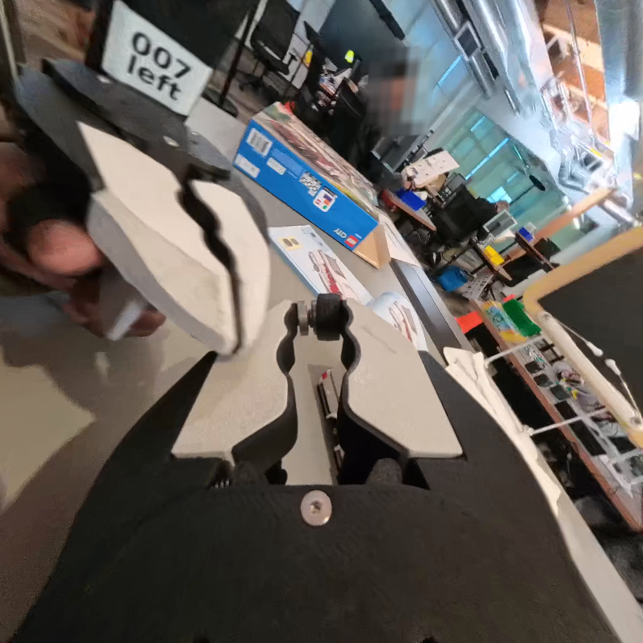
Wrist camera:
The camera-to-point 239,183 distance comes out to fifteen centimetres.
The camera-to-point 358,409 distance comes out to seven centimetres.
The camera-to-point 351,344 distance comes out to ten centimetres.
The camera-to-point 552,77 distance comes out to four hundred sixty-seven centimetres.
